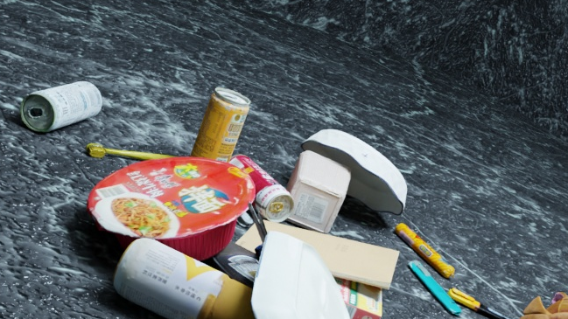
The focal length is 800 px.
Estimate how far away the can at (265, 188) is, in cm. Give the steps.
Edges: (240, 154), (281, 221)
Physical size ≈ 12.0 cm
Size in pixels = √((281 − 240)² + (221 − 154)²) = 79 px
Distance = focal length × physical size / size in pixels = 800 × 12.0 / 79 = 121.5 cm
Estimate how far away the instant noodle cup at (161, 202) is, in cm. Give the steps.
Edges: (91, 189), (239, 215)
Physical size ≈ 17.6 cm
Size in pixels = √((239 − 91)² + (215 − 189)²) = 150 px
Distance = focal length × physical size / size in pixels = 800 × 17.6 / 150 = 93.9 cm
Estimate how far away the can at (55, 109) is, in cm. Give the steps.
Edges: (20, 118), (100, 93)
Physical size ≈ 12.5 cm
Size in pixels = √((100 − 20)² + (118 − 93)²) = 84 px
Distance = focal length × physical size / size in pixels = 800 × 12.5 / 84 = 119.0 cm
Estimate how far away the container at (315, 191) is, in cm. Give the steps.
Edges: (329, 158), (302, 226)
Physical size ≈ 11.4 cm
Size in pixels = √((329 − 302)² + (226 − 158)²) = 73 px
Distance = focal length × physical size / size in pixels = 800 × 11.4 / 73 = 124.9 cm
